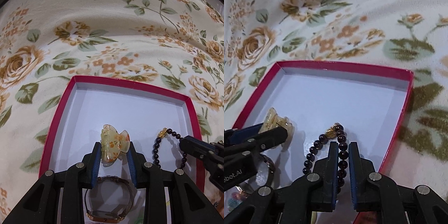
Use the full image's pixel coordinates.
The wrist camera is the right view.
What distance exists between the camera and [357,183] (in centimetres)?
7.7

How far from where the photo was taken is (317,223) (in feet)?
0.39

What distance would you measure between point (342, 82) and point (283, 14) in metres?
0.30

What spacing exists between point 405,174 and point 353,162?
0.175 ft

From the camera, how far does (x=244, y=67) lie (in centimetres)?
41.0

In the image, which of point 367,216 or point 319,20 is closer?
point 367,216

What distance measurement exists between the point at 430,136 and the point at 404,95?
4.8cm

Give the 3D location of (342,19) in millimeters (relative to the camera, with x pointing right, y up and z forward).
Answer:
(10, 177, 264)

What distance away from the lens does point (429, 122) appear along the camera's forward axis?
0.401 ft

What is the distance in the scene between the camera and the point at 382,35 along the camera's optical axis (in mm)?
195

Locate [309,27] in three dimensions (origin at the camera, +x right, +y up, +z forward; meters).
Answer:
(-0.059, 0.185, 0.311)

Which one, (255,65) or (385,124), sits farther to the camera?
(255,65)

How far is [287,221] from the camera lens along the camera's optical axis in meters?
0.05

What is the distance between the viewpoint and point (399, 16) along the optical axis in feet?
0.64

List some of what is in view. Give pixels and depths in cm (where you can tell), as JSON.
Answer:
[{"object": "dark bead bracelet", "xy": [317, 144]}, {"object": "box", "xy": [400, 119], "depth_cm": 11.4}]

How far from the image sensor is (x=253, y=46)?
0.40 meters

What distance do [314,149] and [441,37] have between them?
0.20 m

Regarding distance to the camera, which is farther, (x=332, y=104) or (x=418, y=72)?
(x=332, y=104)
